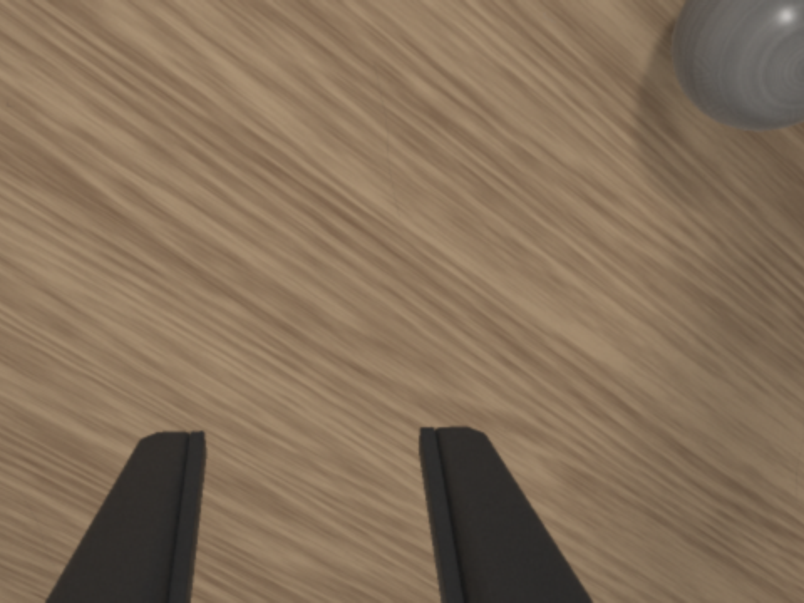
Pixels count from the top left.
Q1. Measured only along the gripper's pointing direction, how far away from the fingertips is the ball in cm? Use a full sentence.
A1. The approach-axis offset between the TCP and the ball is 23.4 centimetres.

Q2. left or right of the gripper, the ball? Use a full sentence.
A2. For alignment with the ball, the direction of travel is right.

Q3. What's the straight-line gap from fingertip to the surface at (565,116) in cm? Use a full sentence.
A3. The separation between the fingertips and the surface at (565,116) measures 32.3 centimetres.

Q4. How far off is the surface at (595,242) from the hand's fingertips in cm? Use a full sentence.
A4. From the end effector fingertips to the surface at (595,242) it is 35.0 centimetres.

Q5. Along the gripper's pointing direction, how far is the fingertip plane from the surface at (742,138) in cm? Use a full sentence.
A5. Only counting the approach direction, the surface at (742,138) is forward of the fingertip plane by 29.4 centimetres.

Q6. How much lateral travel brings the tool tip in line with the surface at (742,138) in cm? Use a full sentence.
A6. The horizontal offset in the image from the tool tip to the surface at (742,138) is 19.2 centimetres to the right.

